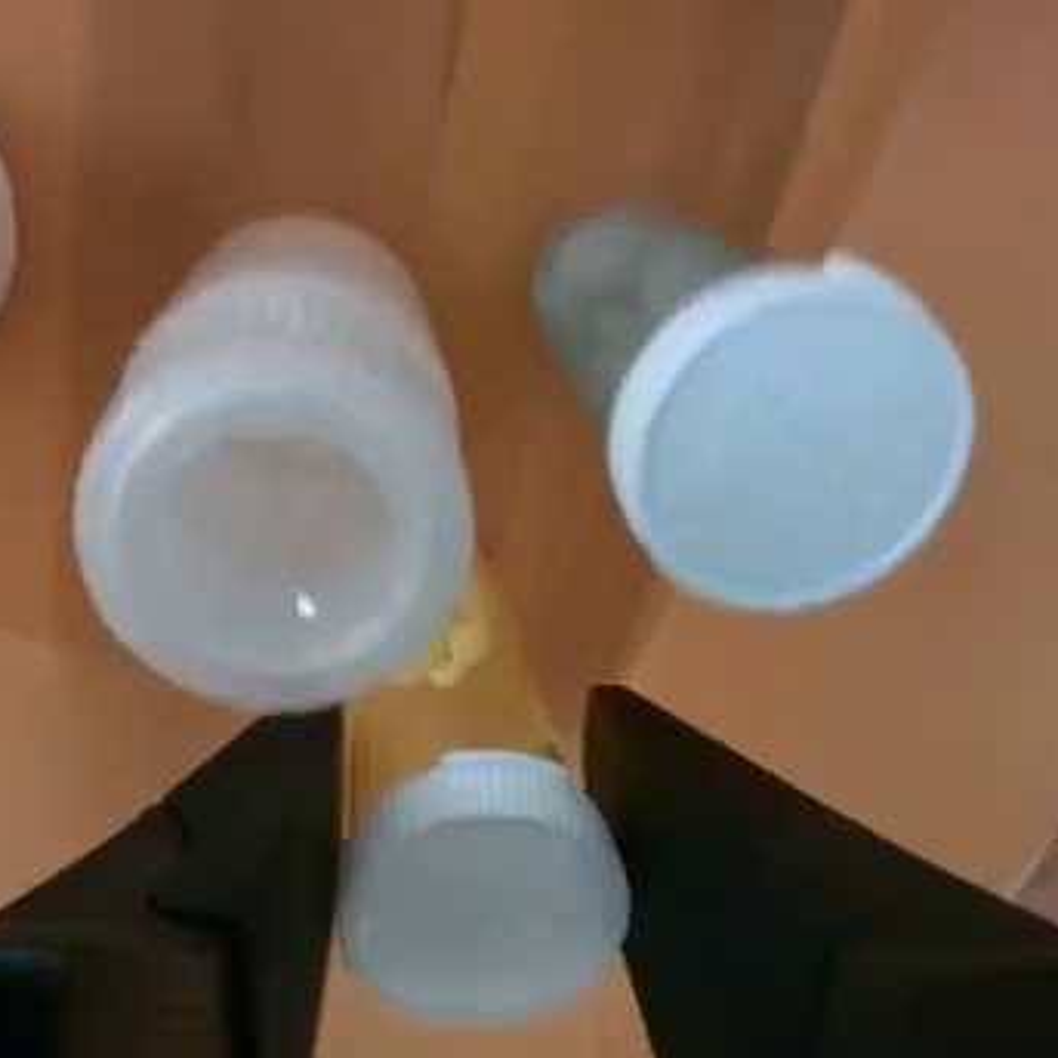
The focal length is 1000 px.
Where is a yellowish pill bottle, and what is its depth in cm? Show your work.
Location: (467, 849)
Edges: (344, 863), (563, 765)
Span in the image = √((563 − 344)² + (863 − 765)²) = 240 px
Actual span ≈ 2.1 cm
Distance from the camera = focal length × actual span / span in the image = 1000 × 2.1 / 240 = 8.8 cm
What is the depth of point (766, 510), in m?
0.085
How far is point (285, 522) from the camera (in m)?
0.084
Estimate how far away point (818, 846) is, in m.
0.069
